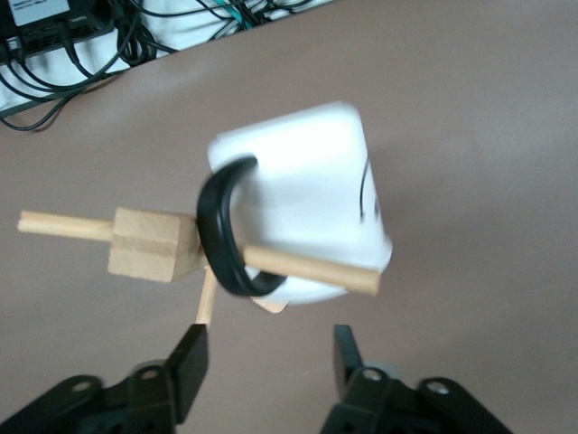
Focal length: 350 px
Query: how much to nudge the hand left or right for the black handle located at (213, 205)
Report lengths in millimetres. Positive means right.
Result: -22
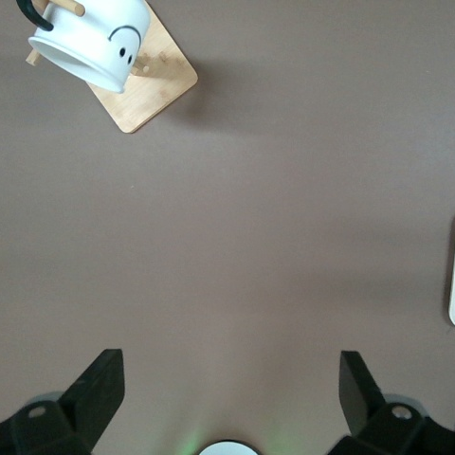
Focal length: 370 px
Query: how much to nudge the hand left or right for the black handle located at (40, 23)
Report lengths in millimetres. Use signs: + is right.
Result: -177
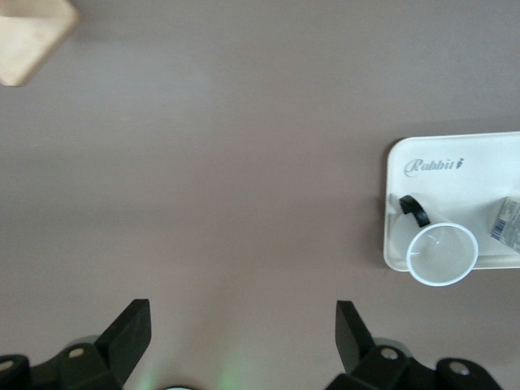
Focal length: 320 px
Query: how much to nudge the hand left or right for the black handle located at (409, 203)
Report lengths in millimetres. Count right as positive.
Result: 218
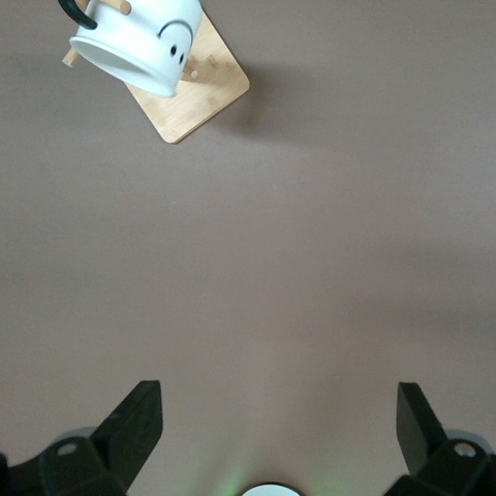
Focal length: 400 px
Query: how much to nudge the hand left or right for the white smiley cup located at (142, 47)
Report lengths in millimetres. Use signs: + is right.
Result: -125
